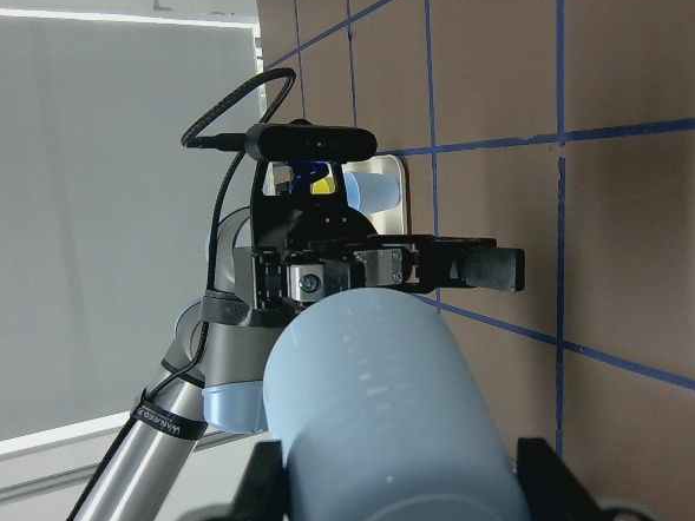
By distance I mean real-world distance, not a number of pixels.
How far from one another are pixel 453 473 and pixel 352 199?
0.768m

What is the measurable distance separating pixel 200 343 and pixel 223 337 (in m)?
0.028

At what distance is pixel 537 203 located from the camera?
64.2 cm

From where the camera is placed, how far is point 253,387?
1.463 ft

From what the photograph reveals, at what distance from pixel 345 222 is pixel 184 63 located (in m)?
1.912

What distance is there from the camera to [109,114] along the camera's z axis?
1939mm

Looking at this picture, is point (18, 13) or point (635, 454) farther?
point (18, 13)

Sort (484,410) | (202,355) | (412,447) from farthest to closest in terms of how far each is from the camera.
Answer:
1. (202,355)
2. (484,410)
3. (412,447)

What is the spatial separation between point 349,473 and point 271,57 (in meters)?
1.325

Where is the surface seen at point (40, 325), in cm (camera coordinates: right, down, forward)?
(-106.9, 22.9, 192.6)

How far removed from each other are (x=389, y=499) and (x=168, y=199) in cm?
208.5

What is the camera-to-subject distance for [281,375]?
16.5cm

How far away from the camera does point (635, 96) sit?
0.515m

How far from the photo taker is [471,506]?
0.112 meters

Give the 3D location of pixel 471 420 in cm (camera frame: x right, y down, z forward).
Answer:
(3.0, 3.8, 13.0)

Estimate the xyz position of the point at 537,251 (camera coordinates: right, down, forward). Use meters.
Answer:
(0.227, -0.011, 0.652)

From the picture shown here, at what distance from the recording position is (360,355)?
0.488ft

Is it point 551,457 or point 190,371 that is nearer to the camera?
point 551,457

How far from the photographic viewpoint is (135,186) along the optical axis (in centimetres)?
200.7

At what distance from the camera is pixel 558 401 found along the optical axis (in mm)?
655

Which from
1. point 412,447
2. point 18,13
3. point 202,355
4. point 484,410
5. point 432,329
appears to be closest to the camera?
point 412,447

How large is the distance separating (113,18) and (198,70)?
0.320 m

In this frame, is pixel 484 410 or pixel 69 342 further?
pixel 69 342
